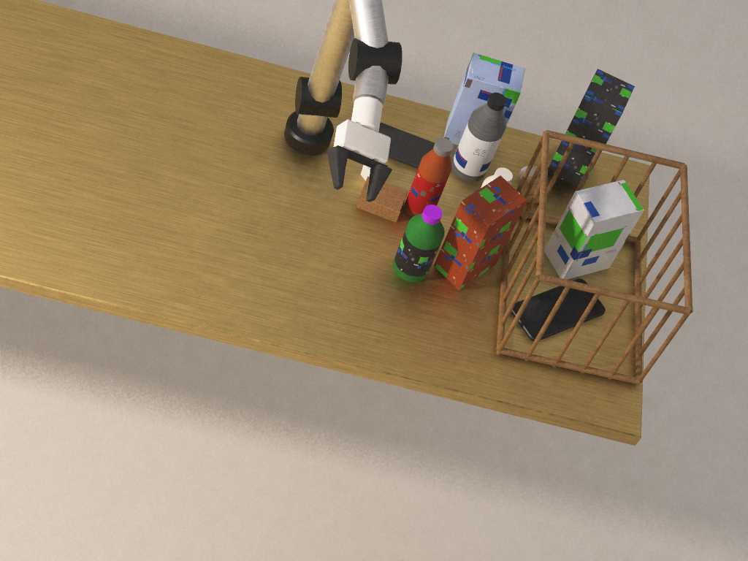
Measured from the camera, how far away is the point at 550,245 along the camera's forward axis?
2.344 m

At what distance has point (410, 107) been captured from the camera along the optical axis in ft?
8.193

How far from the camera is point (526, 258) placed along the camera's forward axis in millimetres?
2174

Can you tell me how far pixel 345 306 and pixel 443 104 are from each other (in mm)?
1582

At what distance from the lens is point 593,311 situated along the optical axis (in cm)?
230.3

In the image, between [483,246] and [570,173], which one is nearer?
[483,246]

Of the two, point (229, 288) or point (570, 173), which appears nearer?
point (229, 288)

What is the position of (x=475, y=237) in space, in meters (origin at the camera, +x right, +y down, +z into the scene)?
(0.161, -0.068, 2.175)

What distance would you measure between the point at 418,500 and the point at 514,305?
32.60 inches

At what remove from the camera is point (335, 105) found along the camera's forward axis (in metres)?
2.293

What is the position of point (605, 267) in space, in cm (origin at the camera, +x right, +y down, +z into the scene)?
(40.0, -2.2, 236.9)

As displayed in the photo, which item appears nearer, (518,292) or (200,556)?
(518,292)

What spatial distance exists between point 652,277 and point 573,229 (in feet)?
4.193

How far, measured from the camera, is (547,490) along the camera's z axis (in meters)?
3.052

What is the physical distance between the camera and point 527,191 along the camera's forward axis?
227.0 cm

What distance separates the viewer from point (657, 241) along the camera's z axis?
356.4 centimetres

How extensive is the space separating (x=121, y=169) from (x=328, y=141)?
1.170 feet
